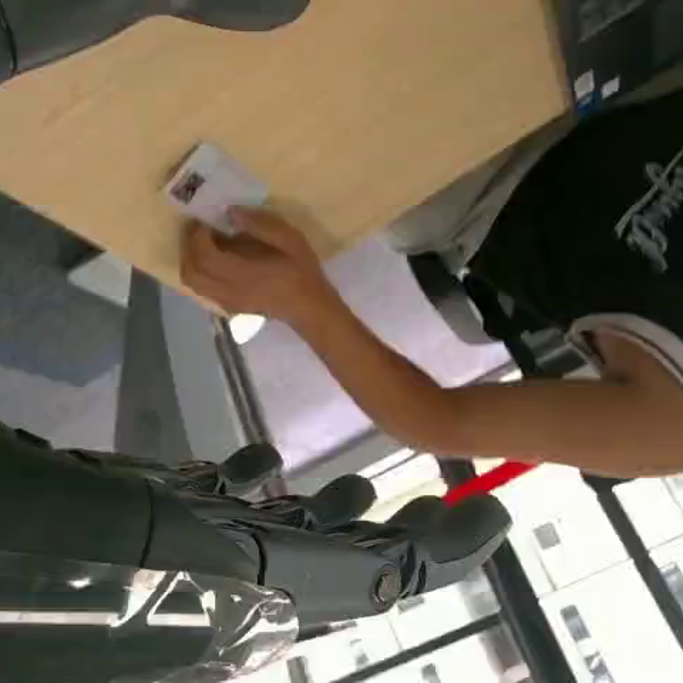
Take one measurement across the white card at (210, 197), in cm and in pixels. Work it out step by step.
Real size ≈ 6.2 cm
Endpoints: (194, 218), (239, 163)
Size in the image = √((239 − 194)² + (218 − 163)²) = 71 px
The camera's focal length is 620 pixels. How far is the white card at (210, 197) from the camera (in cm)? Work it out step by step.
Distance from the camera = focal length × real size / size in the image = 620 × 6.2 / 71 = 54.1 cm
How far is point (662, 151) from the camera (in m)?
0.670
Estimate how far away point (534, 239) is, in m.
0.822
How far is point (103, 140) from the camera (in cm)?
43.0
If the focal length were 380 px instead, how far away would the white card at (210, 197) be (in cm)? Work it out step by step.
Distance from the camera = focal length × real size / size in the image = 380 × 6.2 / 71 = 33.2 cm
